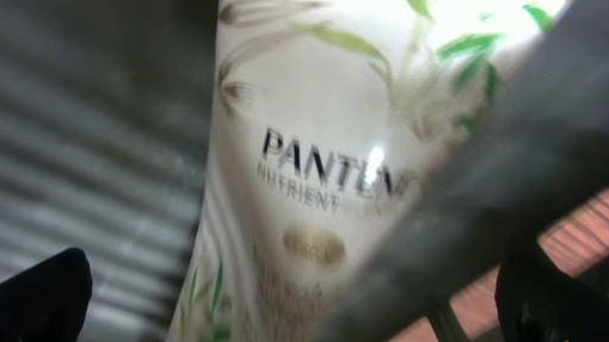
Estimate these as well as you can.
<question>For alignment with the white leaf-printed Pantene bottle, what lateral step should the arm take? [centimetres] Return JSON. Positive means left.</question>
<answer>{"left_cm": -1.8}</answer>
